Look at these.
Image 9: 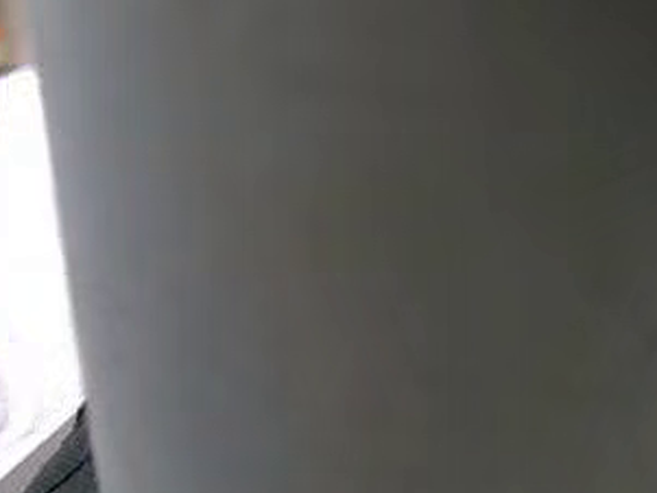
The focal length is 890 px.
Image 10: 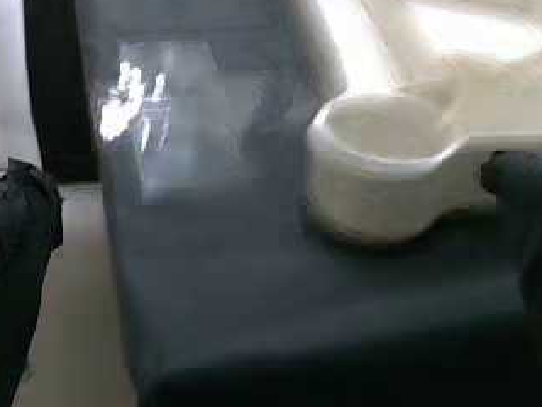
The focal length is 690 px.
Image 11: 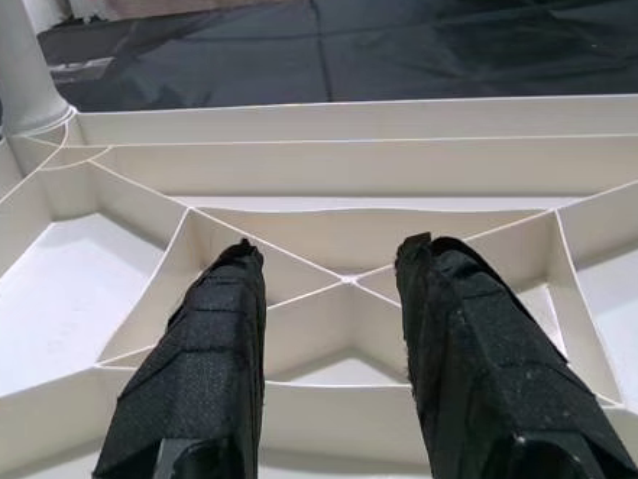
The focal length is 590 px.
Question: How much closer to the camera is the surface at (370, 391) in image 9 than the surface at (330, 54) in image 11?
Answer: 49.0 centimeters

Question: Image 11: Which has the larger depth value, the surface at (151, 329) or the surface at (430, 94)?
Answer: the surface at (430, 94)

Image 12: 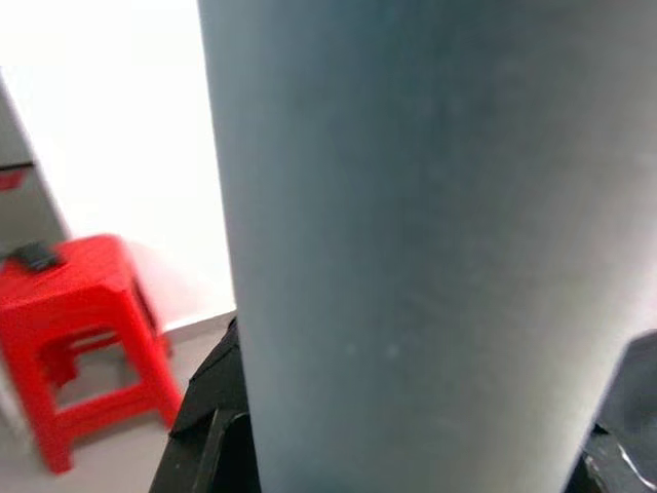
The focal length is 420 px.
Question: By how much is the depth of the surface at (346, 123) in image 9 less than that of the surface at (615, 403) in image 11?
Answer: 11.2 centimeters

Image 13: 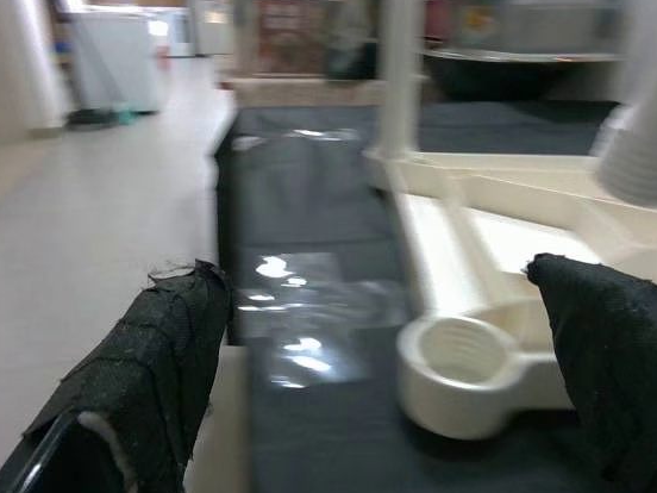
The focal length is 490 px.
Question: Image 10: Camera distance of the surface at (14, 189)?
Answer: 9.1 centimeters

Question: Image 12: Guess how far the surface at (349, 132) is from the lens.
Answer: 4.5 centimeters

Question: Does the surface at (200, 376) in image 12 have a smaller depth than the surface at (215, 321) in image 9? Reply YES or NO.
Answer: NO

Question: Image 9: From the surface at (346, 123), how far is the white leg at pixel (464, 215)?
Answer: 0.8 centimeters

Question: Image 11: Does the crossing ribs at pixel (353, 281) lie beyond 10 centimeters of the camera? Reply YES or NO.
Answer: YES

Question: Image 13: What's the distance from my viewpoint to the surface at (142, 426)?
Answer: 6.8 centimeters

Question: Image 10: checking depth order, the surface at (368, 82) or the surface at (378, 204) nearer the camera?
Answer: the surface at (378, 204)

